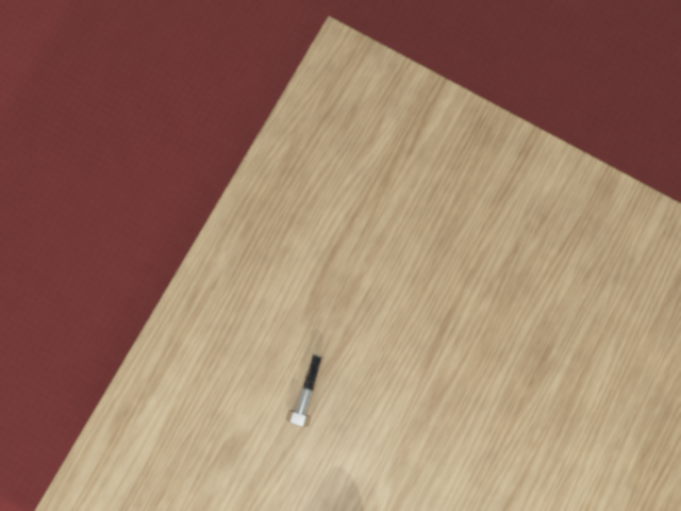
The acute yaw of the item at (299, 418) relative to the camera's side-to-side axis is 73 deg.
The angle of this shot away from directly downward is 7 deg.
